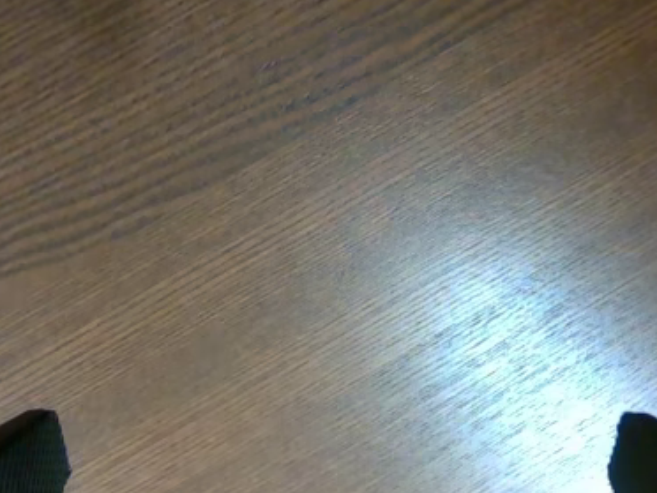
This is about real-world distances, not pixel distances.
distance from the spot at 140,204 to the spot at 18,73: 5.7 centimetres
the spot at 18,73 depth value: 18.4 centimetres
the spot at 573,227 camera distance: 23.9 centimetres
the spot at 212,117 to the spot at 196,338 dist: 8.5 centimetres
